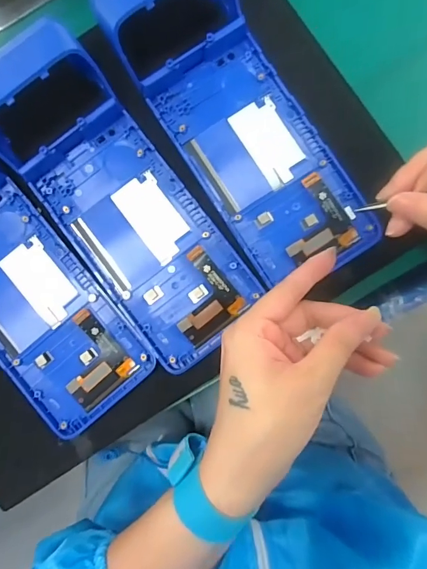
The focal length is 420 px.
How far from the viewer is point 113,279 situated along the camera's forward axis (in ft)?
0.885

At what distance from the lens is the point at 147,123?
0.267 metres

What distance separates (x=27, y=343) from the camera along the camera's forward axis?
0.271 m

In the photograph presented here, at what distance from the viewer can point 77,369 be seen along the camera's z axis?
268mm

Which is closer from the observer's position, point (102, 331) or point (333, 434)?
point (102, 331)

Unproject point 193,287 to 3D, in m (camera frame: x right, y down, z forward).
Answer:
(-0.014, 0.001, 0.270)

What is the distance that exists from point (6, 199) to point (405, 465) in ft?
4.256

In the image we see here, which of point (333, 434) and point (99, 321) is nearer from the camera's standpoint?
point (99, 321)

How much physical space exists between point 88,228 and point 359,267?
0.591 feet

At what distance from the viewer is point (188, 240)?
269 millimetres

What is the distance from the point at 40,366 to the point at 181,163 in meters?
0.160

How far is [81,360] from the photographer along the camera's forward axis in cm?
26.7

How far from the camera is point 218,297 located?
266 mm

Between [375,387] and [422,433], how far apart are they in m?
0.160

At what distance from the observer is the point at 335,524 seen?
0.904 feet

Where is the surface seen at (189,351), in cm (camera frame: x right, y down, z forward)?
(-1.6, 4.2, 26.8)

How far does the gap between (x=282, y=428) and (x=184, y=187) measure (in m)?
0.155

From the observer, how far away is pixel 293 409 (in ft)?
0.702

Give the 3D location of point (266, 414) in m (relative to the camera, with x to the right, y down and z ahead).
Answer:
(0.025, 0.063, 0.210)

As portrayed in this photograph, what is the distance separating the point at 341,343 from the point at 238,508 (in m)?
0.100
